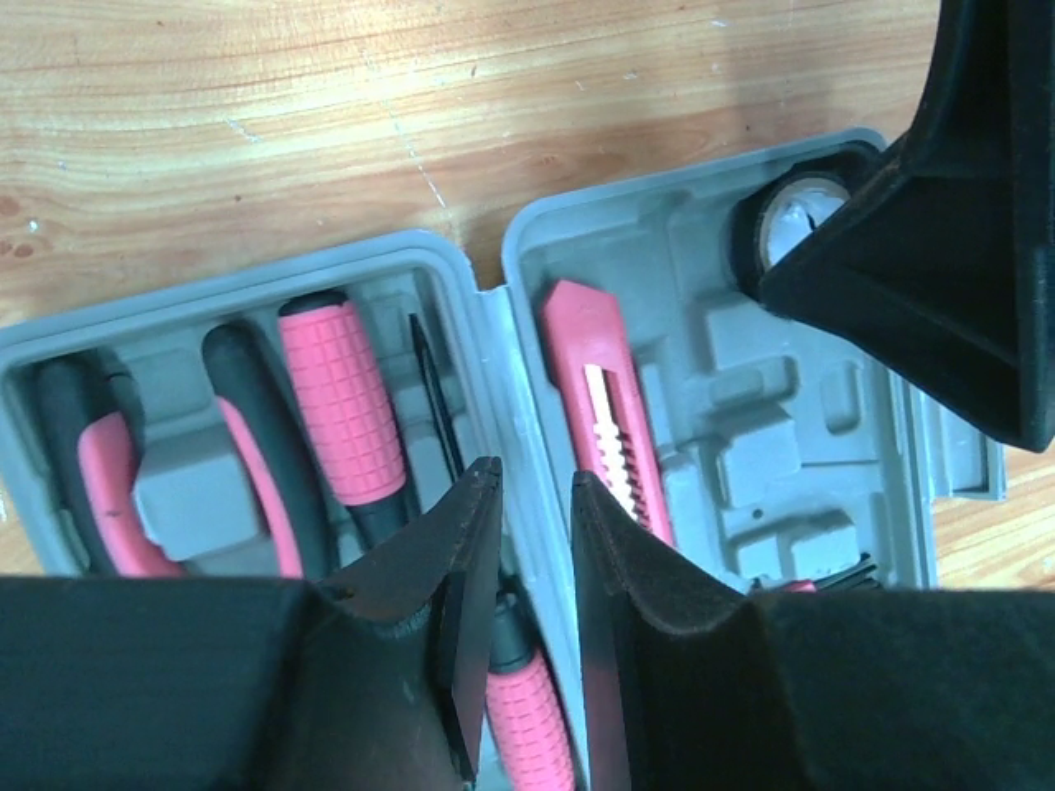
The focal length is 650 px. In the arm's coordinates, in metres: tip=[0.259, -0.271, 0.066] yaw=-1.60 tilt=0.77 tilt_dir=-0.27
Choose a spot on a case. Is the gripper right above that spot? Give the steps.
Case: at (803, 460)
Where the gripper would land: (511, 453)
Offset right in the picture ≈ 0.101 m
Offset up in the picture ≈ -0.007 m
Picture right, in the arm's axes = (cos(yaw), sin(yaw)) = (cos(-1.60), sin(-1.60)) = (-0.029, -1.000)
Picture up, in the arm's axes = (-sin(yaw), cos(yaw)) = (1.000, -0.029)
Move = offset right × picture right + offset up × picture up = 0.101 × (-0.029, -1.000) + (-0.007) × (1.000, -0.029) = (-0.010, -0.101) m
Target = tip + move = (0.259, -0.271) + (-0.010, -0.101) = (0.249, -0.372) m
Distance to move = √((-0.010)² + (-0.101)²) = 0.101 m
Lined up (within 0.02 m)? 0.101 ≥ 0.02, so no
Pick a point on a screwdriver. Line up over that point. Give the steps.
Screwdriver: at (332, 361)
Where the gripper would land: (511, 453)
Offset right in the picture ≈ -0.047 m
Offset up in the picture ≈ 0.026 m
Picture right, in the arm's axes = (cos(yaw), sin(yaw)) = (cos(-1.60), sin(-1.60)) = (-0.029, -1.000)
Picture up, in the arm's axes = (-sin(yaw), cos(yaw)) = (1.000, -0.029)
Move = offset right × picture right + offset up × picture up = -0.047 × (-0.029, -1.000) + 0.026 × (1.000, -0.029) = (0.027, 0.046) m
Target = tip + move = (0.259, -0.271) + (0.027, 0.046) = (0.286, -0.225) m
Distance to move = √(0.027² + 0.046²) = 0.053 m
Lined up before the move (within 0.02 m)? 0.053 ≥ 0.02, so no
